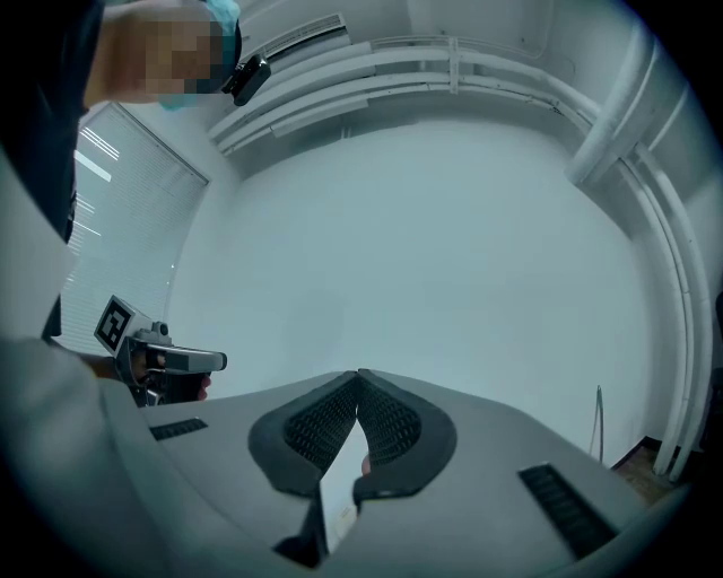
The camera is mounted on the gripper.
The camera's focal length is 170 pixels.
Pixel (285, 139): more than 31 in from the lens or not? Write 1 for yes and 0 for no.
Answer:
1
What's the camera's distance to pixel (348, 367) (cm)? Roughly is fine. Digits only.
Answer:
70
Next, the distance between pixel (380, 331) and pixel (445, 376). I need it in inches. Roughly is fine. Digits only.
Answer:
13
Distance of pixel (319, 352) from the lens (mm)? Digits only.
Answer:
730
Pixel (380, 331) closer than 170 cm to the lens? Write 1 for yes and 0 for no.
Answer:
1
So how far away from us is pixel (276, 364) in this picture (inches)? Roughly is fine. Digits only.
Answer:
30
